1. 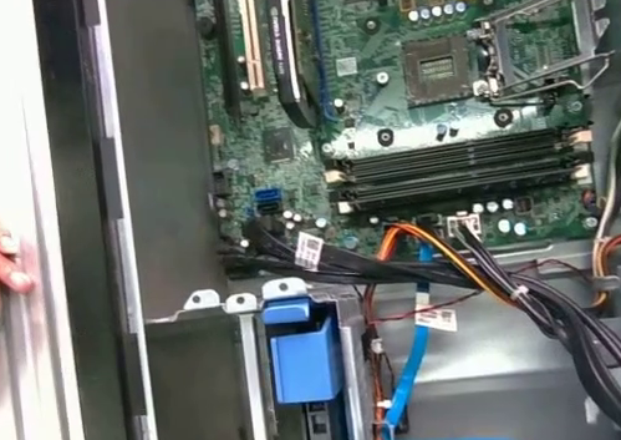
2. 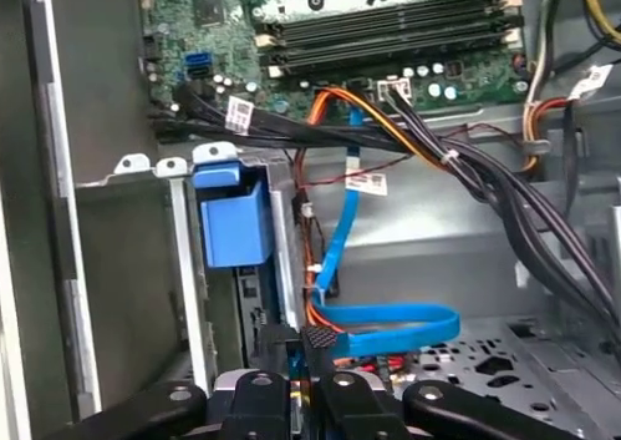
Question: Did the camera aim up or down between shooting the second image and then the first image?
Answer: up

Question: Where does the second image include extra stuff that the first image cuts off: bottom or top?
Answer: bottom

